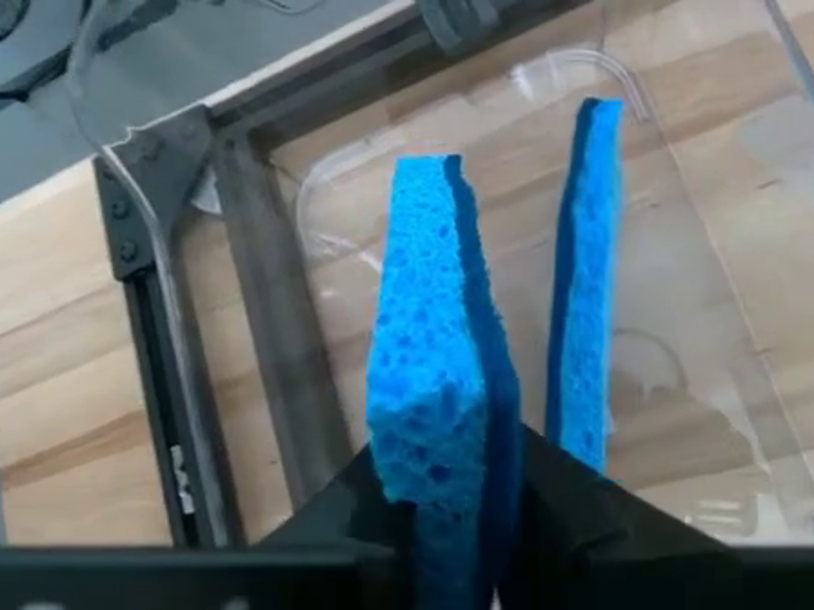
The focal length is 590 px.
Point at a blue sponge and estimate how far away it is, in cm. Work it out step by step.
Location: (589, 207)
Edges: (555, 282), (611, 286)
Size in pixels = sqrt((611 - 555)^2 + (286 - 282)^2) = 56 px
Actual size ≈ 1.5 cm
Distance from the camera = focal length * actual size / size in pixels = 590 * 1.5 / 56 = 15.8 cm
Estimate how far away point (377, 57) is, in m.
0.236
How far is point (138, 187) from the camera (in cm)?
25.6
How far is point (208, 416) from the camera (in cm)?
24.6
